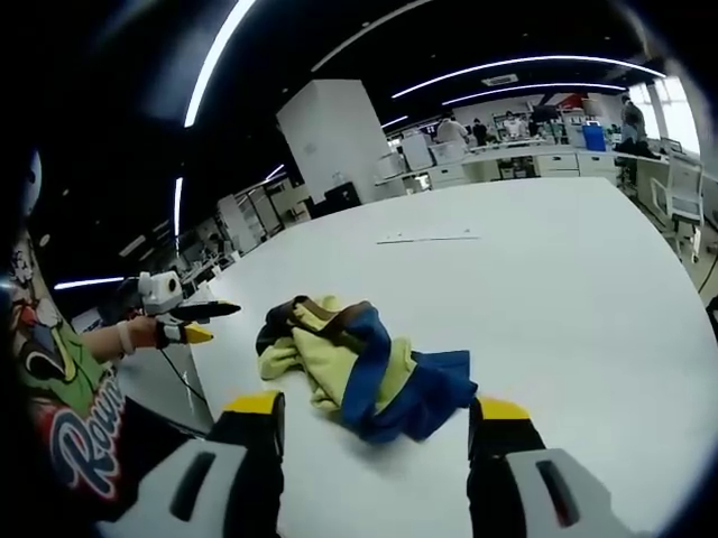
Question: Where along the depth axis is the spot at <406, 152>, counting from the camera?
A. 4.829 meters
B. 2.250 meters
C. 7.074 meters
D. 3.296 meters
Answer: B

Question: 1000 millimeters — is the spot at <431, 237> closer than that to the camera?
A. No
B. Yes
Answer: B

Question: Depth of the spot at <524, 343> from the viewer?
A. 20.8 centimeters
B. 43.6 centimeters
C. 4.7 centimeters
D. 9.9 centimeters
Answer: A

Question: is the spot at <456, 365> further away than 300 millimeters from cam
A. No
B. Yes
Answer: A

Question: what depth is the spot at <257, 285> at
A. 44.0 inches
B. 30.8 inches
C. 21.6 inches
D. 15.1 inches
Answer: B

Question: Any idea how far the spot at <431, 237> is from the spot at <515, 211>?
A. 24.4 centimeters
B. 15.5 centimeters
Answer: A

